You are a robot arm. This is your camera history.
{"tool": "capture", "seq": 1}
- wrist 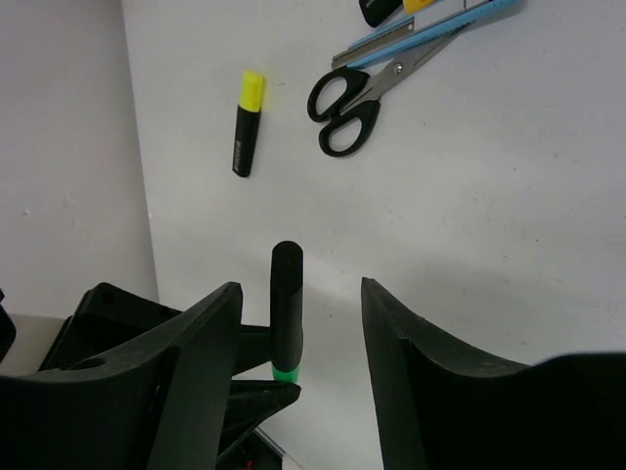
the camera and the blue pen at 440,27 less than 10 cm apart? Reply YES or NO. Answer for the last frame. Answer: NO
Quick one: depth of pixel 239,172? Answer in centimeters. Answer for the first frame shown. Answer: 40.7 cm, roughly.
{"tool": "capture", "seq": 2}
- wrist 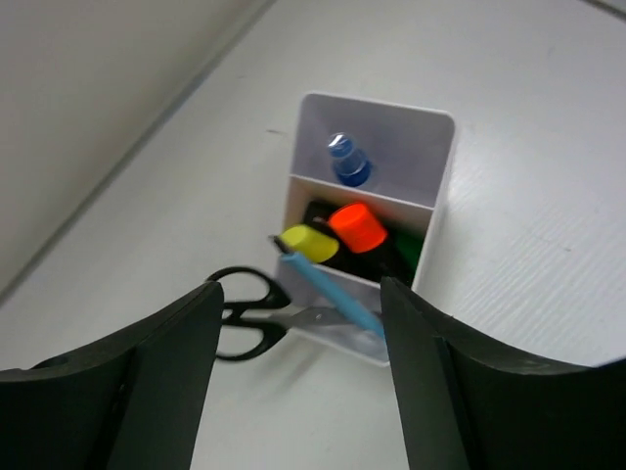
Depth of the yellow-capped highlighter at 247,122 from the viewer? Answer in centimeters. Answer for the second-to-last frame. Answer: Close to 37.6 cm.
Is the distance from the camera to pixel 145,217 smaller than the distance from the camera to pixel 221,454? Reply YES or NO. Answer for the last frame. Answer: NO
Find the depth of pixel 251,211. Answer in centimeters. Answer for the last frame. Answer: About 38.4 cm from the camera.
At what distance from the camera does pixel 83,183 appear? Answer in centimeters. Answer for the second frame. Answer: Its depth is about 45.3 cm.
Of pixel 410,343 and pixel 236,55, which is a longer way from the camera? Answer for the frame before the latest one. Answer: I'd go with pixel 236,55.
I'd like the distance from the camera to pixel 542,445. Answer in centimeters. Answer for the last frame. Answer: It's 5.0 cm away.
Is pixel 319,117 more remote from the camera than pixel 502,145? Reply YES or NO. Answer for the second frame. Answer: NO
